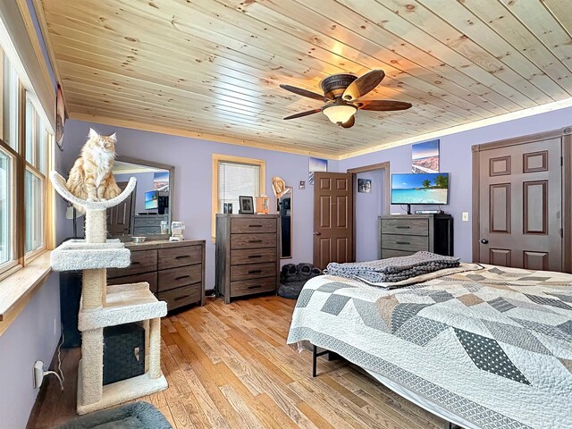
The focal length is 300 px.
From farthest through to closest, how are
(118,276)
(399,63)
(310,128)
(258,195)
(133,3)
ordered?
1. (258,195)
2. (310,128)
3. (118,276)
4. (399,63)
5. (133,3)

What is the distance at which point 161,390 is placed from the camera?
1876 millimetres

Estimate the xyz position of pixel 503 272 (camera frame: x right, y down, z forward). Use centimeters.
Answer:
(159, 42, 220)

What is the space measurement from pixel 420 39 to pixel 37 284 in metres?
2.46

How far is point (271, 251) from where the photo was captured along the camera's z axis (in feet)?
13.7

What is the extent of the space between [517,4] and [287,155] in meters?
3.49

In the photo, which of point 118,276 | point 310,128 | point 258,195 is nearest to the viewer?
point 118,276

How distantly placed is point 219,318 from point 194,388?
52.5 inches

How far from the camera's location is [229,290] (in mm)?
3832

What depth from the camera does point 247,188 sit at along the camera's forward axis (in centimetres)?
457

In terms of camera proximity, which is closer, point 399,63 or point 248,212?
point 399,63

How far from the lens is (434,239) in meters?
3.51

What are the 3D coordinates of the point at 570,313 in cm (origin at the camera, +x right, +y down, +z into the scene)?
(118, 41, 125)

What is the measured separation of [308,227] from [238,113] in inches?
95.2

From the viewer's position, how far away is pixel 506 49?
202 centimetres

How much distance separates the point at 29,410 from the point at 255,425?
3.73ft

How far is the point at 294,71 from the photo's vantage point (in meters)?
2.33

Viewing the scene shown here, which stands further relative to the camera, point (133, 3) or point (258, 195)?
point (258, 195)

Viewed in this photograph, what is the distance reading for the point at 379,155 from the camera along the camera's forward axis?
15.5 ft

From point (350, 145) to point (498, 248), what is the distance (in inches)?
93.9

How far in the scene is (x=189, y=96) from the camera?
9.30ft

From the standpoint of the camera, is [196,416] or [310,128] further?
[310,128]

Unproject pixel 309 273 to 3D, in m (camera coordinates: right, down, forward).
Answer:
(0.37, 0.91, 4.71)
